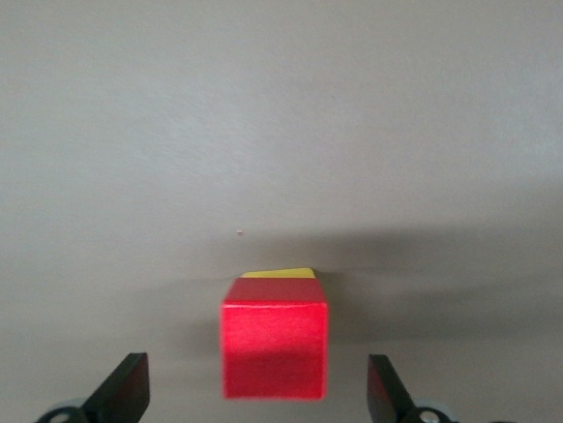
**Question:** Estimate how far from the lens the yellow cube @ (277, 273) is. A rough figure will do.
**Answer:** About 0.27 meters

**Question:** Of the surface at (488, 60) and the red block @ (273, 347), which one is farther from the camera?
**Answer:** The surface at (488, 60)

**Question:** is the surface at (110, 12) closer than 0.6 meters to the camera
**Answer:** Yes

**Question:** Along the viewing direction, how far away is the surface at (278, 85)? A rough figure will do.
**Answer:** About 0.26 meters

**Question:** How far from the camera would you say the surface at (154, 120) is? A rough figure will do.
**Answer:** About 0.27 meters

